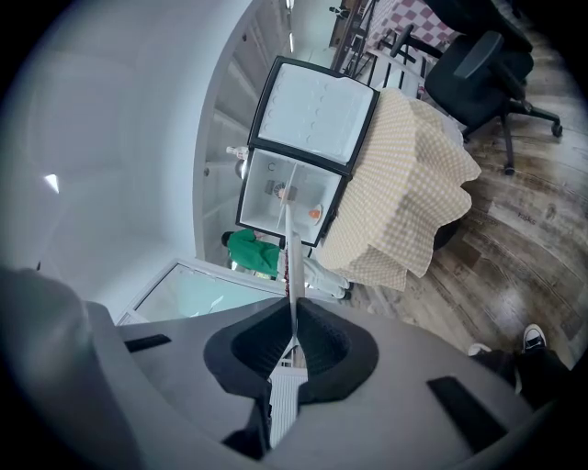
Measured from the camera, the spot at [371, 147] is 45 cm away.
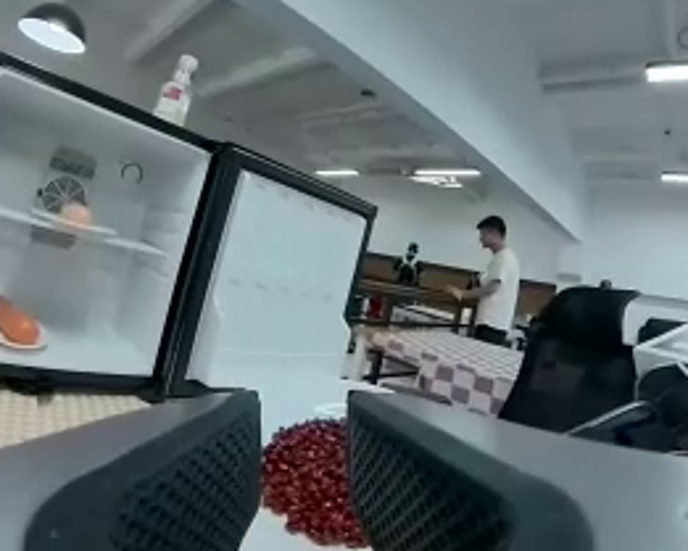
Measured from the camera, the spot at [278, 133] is 523 cm away.
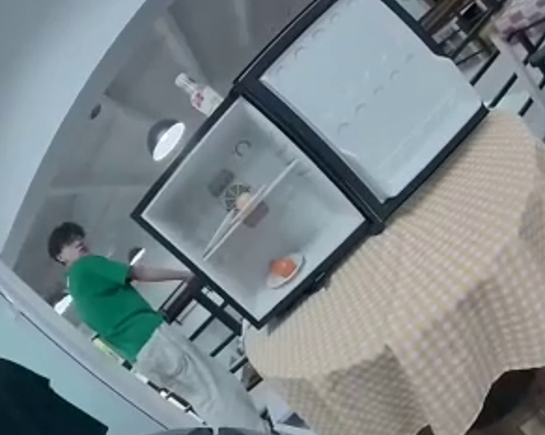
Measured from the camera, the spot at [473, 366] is 37 cm away.
